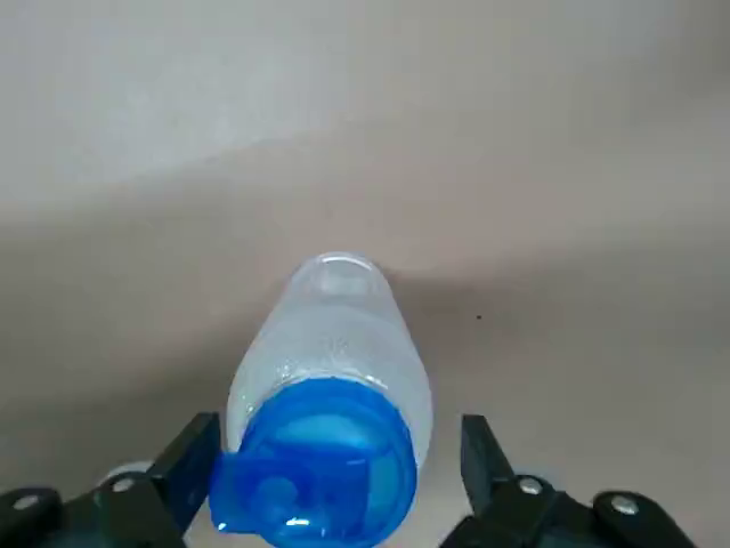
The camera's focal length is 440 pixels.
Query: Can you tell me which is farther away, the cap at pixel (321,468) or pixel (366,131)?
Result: pixel (366,131)
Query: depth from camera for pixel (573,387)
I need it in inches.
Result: 15.8in
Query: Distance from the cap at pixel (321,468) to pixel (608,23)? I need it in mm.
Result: 385mm
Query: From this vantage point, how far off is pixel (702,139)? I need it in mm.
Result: 356mm
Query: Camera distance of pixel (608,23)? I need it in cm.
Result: 33.8cm
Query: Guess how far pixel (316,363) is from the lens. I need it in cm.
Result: 16.0cm
